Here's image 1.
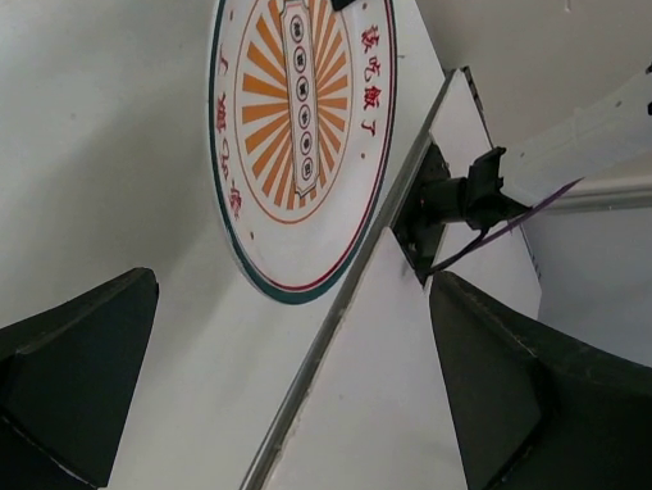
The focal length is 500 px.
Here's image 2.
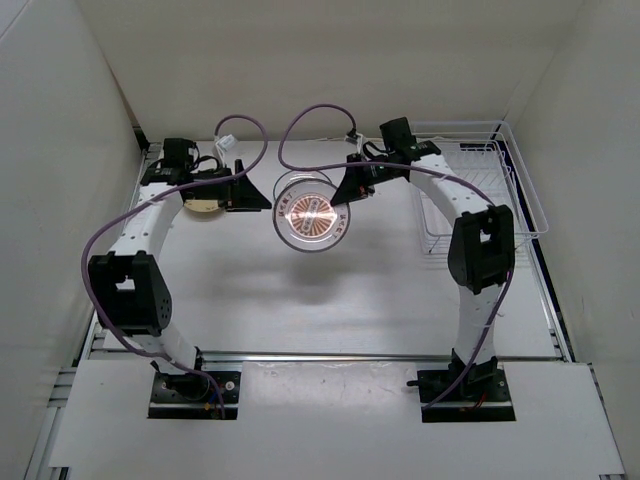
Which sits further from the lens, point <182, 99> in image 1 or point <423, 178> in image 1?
Point <423, 178> in image 1
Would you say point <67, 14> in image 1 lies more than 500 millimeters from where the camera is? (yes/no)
No
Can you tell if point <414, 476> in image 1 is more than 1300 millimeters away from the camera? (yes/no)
No
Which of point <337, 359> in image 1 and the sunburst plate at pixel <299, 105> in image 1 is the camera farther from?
Point <337, 359> in image 1
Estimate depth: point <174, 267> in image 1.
383 millimeters
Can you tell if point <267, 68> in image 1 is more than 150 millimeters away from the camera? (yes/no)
Yes
